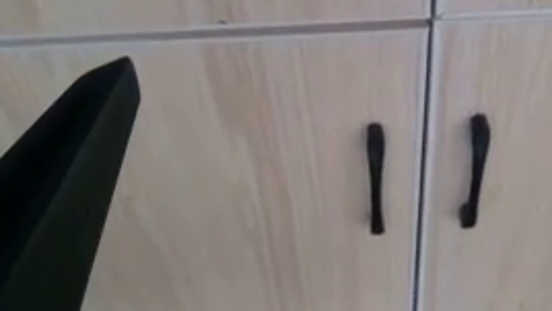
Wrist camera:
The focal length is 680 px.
**Question:** Which of the two, pixel (464, 213) or pixel (392, 305), is further from the camera?
**Answer:** pixel (392, 305)

**Question:** Which of the two, pixel (223, 200) or pixel (11, 33), is further from the camera?
**Answer:** pixel (223, 200)

**Question:** Which of the two, pixel (219, 157) or pixel (441, 62), is further from the camera?
**Answer:** pixel (219, 157)

**Question:** How far is pixel (223, 200) from pixel (441, 62)? I need it in cm.
**Answer:** 22.2

**Question:** How far is pixel (415, 97) from where the picture was taken? I need it in cm.
**Answer:** 45.9

**Question:** how far between pixel (415, 97) and pixel (11, 33)
I need it in cm.
**Answer:** 25.6

